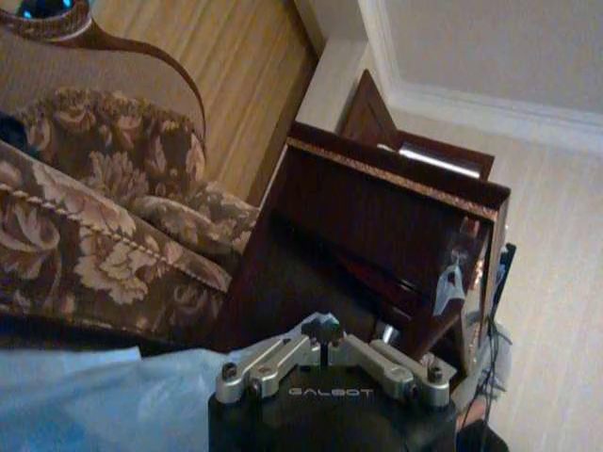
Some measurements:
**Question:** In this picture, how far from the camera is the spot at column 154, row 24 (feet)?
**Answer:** 7.0 ft

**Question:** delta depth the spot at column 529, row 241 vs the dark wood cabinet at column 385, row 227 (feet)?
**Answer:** 6.4 ft

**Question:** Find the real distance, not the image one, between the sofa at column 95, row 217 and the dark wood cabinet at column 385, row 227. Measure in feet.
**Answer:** 2.2 ft

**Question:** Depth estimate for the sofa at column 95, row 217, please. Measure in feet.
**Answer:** 2.4 ft

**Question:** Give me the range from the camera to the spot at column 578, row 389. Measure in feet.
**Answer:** 7.0 ft

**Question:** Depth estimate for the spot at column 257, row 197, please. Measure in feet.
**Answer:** 11.1 ft

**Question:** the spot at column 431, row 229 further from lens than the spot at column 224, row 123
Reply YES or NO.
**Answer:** NO

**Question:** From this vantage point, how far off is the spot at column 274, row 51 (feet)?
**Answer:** 10.1 ft

